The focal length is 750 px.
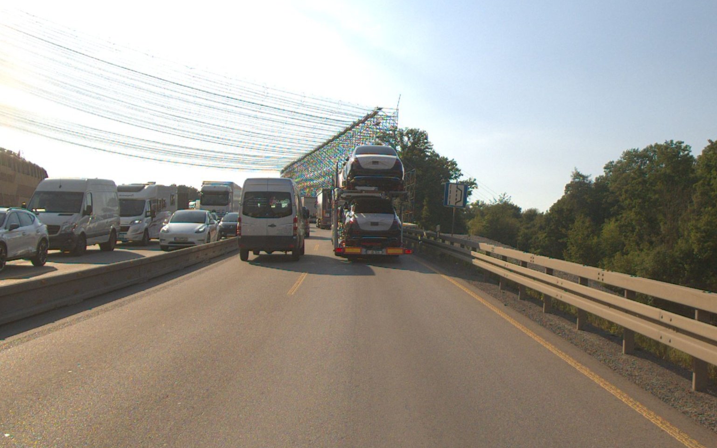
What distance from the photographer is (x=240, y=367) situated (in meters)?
7.58

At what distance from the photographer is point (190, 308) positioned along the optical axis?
12231 millimetres

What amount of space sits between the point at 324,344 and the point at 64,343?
301 centimetres

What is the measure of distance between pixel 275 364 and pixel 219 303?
5630 millimetres

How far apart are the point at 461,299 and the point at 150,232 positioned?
23.6m

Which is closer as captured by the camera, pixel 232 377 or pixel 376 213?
pixel 232 377

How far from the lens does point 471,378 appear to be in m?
7.29

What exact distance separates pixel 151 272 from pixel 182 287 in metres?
2.03

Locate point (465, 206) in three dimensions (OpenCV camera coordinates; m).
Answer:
(3.90, -0.60, 27.23)

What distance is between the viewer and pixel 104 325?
34.5ft

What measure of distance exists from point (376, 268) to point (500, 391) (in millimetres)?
15136

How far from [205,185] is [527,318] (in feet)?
178

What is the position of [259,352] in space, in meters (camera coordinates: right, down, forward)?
(-1.10, 1.37, 8.52)

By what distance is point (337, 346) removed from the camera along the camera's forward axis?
8.88 m

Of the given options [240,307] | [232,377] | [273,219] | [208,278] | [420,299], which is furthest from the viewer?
[273,219]

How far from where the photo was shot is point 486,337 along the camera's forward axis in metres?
9.73

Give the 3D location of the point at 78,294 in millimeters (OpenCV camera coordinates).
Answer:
(-4764, 1142, 13052)

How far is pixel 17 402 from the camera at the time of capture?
20.2ft

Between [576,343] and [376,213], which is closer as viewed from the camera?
[576,343]

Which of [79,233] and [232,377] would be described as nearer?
[232,377]

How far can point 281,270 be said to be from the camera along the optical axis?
20814mm

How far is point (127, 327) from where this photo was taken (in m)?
10.3

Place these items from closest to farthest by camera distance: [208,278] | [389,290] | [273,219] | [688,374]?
[688,374]
[389,290]
[208,278]
[273,219]
